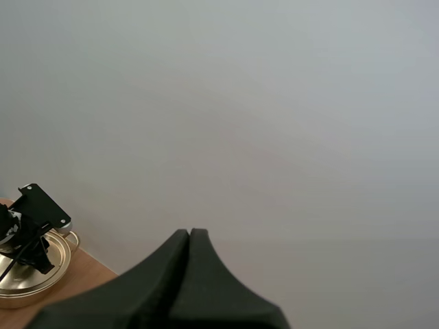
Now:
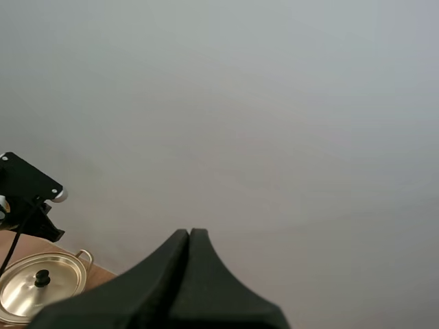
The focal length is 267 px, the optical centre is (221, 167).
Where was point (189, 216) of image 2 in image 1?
[184, 216]
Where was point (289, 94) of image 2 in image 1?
[304, 114]
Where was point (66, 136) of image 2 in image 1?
[76, 116]
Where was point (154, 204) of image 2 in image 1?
[151, 198]
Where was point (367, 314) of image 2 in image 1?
out of view
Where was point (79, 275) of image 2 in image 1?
[63, 256]
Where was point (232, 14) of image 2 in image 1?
[262, 27]
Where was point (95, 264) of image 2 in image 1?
[80, 248]
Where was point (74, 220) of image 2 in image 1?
[67, 200]
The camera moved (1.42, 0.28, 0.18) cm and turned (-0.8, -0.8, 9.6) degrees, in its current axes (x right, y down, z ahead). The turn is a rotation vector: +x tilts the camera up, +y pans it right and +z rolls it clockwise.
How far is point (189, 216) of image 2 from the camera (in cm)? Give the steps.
In image 1: (184, 216)
Lens distortion: small
Without the rotation = (184, 216) rotated by (0.8, 0.8, -9.6) degrees = (196, 217)
Disparity in x = 196 - 189 = 7 px, too small to triangulate
Depth ≈ 55.0 cm
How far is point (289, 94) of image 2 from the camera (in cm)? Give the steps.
In image 1: (304, 114)
Lens distortion: small
Without the rotation = (304, 114) rotated by (0.8, 0.8, -9.6) degrees = (298, 96)
Disparity in x = 298 - 289 = 9 px, too small to triangulate
Depth ≈ 40.8 cm
